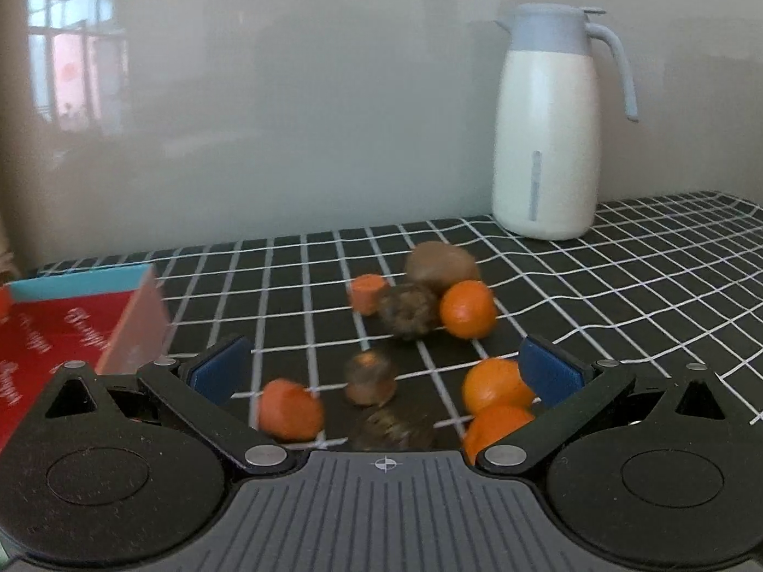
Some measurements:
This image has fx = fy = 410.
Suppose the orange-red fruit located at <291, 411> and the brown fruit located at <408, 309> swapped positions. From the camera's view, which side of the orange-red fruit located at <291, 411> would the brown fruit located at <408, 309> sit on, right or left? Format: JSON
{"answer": "left"}
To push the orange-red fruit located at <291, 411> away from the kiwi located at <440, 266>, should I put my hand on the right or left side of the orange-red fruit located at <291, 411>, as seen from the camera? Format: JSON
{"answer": "right"}
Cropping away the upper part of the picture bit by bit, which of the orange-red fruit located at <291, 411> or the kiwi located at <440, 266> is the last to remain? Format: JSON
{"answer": "the orange-red fruit"}
